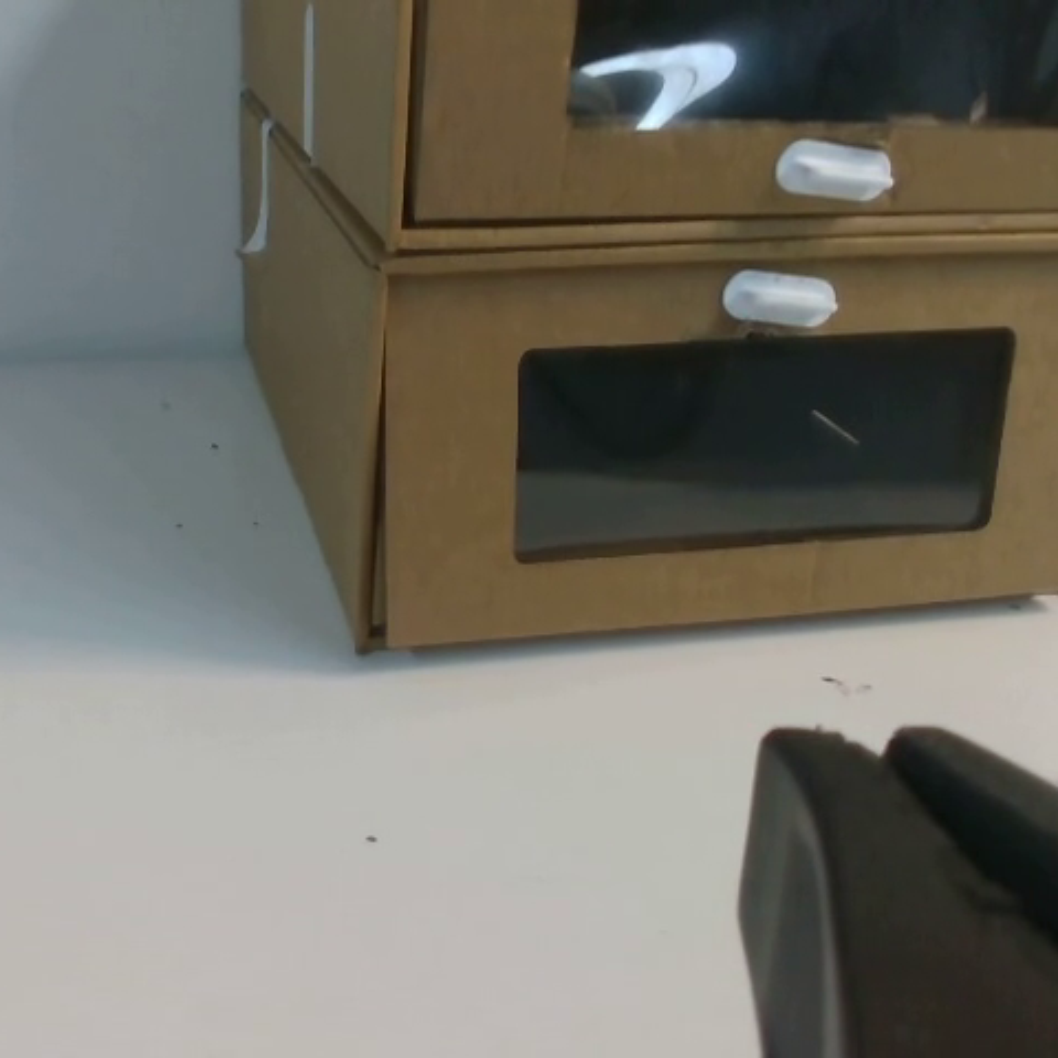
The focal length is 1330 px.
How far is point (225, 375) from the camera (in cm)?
72.0
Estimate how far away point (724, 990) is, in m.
0.34
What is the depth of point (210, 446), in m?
0.63
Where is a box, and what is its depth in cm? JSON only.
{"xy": [439, 111], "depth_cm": 38.5}
